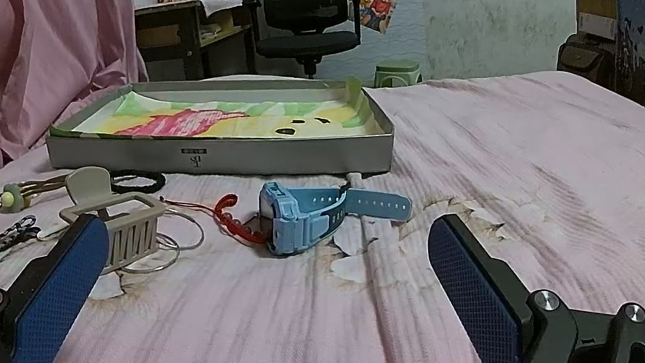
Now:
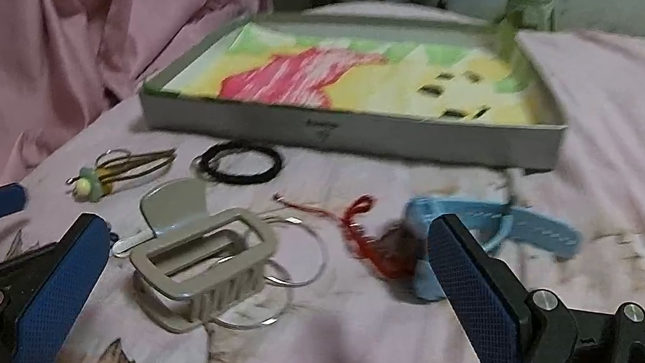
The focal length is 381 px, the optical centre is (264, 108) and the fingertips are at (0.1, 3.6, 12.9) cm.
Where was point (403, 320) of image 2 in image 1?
[266, 266]
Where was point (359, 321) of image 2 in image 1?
[232, 266]
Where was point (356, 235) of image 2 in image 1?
[226, 220]
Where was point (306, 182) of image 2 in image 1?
[184, 191]
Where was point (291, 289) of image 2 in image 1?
[178, 250]
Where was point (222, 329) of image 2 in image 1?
[129, 273]
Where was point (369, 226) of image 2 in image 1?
[235, 214]
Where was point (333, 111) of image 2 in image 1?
[204, 138]
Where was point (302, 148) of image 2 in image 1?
[178, 174]
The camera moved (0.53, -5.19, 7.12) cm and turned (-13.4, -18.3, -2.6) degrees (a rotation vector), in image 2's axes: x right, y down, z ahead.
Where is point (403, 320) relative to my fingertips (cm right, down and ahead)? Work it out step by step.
In image 1: (266, 266)
Lens distortion: too large to triangulate
Depth: about 14.2 cm
Right of the camera: about 6.1 cm
Down from the camera: about 9.4 cm
From the fingertips = (right, down, depth) - fingertips = (6.1, 9.4, 14.2) - (0.1, 3.6, 12.9) = (6.0, 5.8, 1.3) cm
If I closed now, would that point be between the fingertips? no
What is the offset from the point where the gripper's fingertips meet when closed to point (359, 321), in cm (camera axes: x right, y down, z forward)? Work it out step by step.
In image 1: (232, 266)
Lens distortion: too large to triangulate
Depth: about 14.3 cm
Right of the camera: about 4.1 cm
Down from the camera: about 9.2 cm
From the fingertips = (right, down, depth) - fingertips = (4.1, 9.2, 14.3) - (0.1, 3.6, 12.9) = (4.0, 5.6, 1.4) cm
If I closed now, would that point be between the fingertips? no
